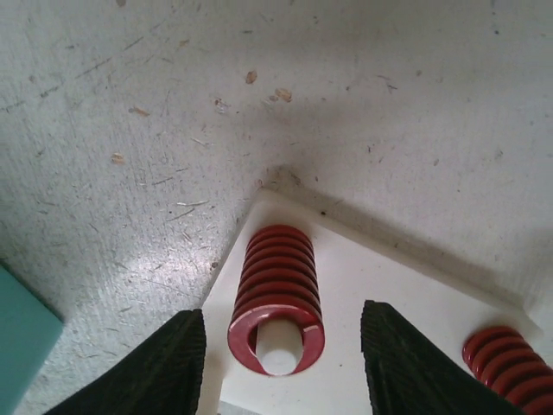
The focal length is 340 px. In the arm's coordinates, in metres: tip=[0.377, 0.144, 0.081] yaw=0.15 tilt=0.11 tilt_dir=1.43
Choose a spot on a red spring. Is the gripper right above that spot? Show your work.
Red spring: at (275, 276)
Spot straight below the gripper: (277, 321)
Gap right in the image ≈ 0.000 m
Gap up in the image ≈ 0.005 m
Image right, in the arm's axes = (cos(yaw), sin(yaw)) = (cos(0.15), sin(0.15)) = (0.989, 0.149)
Image up, in the arm's axes = (-sin(yaw), cos(yaw)) = (-0.149, 0.989)
Move = gap right · image right + gap up · image up = 0.000 · (0.989, 0.149) + 0.005 · (-0.149, 0.989) = (-0.001, 0.005) m
Goal = tip + move = (0.377, 0.144) + (-0.001, 0.005) = (0.376, 0.149) m
Distance to move = √((-0.001)² + 0.005²) = 0.005 m
Lined up (within 0.02 m)? 0.005 < 0.02, so yes
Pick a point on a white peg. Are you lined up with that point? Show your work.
White peg: at (277, 355)
Spot straight below the gripper: (277, 321)
Gap right in the image ≈ 0.000 m
Gap up in the image ≈ -0.007 m
Image right, in the arm's axes = (cos(yaw), sin(yaw)) = (cos(0.15), sin(0.15)) = (0.989, 0.149)
Image up, in the arm's axes = (-sin(yaw), cos(yaw)) = (-0.149, 0.989)
Move = gap right · image right + gap up · image up = 0.000 · (0.989, 0.149) + (-0.007) · (-0.149, 0.989) = (0.001, -0.007) m
Goal = tip + move = (0.377, 0.144) + (0.001, -0.007) = (0.378, 0.137) m
Distance to move = √(0.001² + (-0.007)²) = 0.007 m
Lined up (within 0.02 m)? 0.007 < 0.02, so yes
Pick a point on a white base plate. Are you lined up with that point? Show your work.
White base plate: at (379, 276)
Spot straight below the gripper: (277, 321)
Gap right in the image ≈ 0.048 m
Gap up in the image ≈ -0.022 m (measured in the arm's xy plane; from this camera angle, the point appears above the landing spot)
Image right, in the arm's axes = (cos(yaw), sin(yaw)) = (cos(0.15), sin(0.15)) = (0.989, 0.149)
Image up, in the arm's axes = (-sin(yaw), cos(yaw)) = (-0.149, 0.989)
Move = gap right · image right + gap up · image up = 0.048 · (0.989, 0.149) + (-0.022) · (-0.149, 0.989) = (0.051, -0.015) m
Goal = tip + move = (0.377, 0.144) + (0.051, -0.015) = (0.428, 0.129) m
Distance to move = √(0.051² + (-0.015)²) = 0.053 m
Lined up (within 0.02 m)? 0.053 ≥ 0.02, so no
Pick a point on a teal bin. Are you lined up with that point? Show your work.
Teal bin: at (21, 329)
Spot straight below the gripper: (277, 321)
Gap right in the image ≈ -0.123 m
Gap up in the image ≈ -0.046 m
Image right, in the arm's axes = (cos(yaw), sin(yaw)) = (cos(0.15), sin(0.15)) = (0.989, 0.149)
Image up, in the arm's axes = (-sin(yaw), cos(yaw)) = (-0.149, 0.989)
Move = gap right · image right + gap up · image up = -0.123 · (0.989, 0.149) + (-0.046) · (-0.149, 0.989) = (-0.115, -0.064) m
Goal = tip + move = (0.377, 0.144) + (-0.115, -0.064) = (0.262, 0.080) m
Distance to move = √((-0.115)² + (-0.064)²) = 0.132 m
Lined up (within 0.02 m)? 0.132 ≥ 0.02, so no
